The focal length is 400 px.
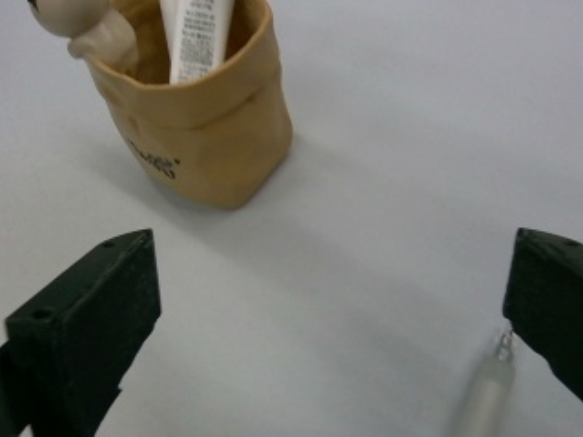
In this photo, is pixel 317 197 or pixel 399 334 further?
pixel 317 197

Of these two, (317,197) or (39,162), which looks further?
(39,162)

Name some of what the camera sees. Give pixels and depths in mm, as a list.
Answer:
- holder (194, 128): 145 mm

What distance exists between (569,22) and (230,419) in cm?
29.0

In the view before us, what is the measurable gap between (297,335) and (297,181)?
77 millimetres

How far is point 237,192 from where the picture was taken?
181 mm

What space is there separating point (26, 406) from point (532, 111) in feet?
0.781

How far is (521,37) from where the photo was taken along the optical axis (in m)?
0.238

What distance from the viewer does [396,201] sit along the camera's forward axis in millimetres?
187

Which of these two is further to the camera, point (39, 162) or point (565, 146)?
point (39, 162)

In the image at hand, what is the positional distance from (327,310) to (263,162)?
71 mm

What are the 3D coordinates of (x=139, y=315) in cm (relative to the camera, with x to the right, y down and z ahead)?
(-3.2, 2.1, 8.3)

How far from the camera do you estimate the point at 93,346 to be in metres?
0.068

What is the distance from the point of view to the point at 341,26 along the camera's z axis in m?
0.263

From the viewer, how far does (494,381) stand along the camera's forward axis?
0.464ft

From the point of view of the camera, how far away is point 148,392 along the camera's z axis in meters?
0.153

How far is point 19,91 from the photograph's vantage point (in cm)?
26.5

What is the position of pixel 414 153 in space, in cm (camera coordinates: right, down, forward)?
(6.2, -3.3, 20.0)
